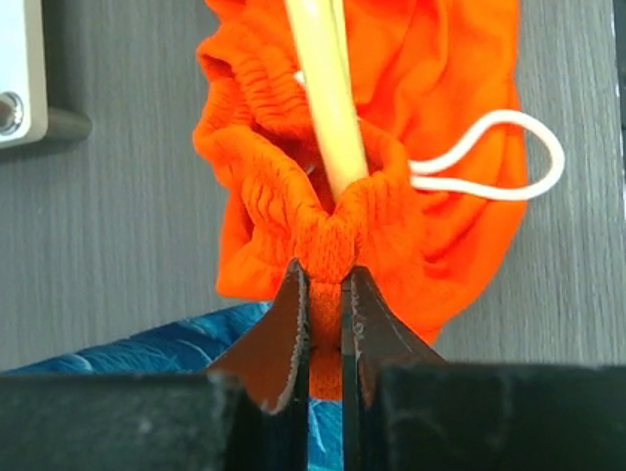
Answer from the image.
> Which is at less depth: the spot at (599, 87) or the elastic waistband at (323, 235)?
The elastic waistband at (323, 235)
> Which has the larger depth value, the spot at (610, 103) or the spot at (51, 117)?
The spot at (51, 117)
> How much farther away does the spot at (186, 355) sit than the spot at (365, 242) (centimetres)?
17.9 cm
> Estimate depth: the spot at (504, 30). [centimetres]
31.6 cm
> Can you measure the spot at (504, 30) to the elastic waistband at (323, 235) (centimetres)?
23.6 cm
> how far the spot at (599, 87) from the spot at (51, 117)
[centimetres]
37.8 cm
